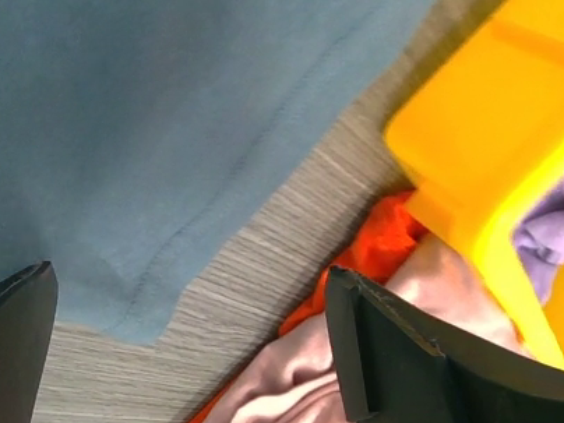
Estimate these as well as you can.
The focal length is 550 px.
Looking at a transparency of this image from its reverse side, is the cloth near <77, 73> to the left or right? Right.
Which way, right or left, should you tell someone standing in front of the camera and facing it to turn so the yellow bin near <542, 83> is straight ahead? Left.
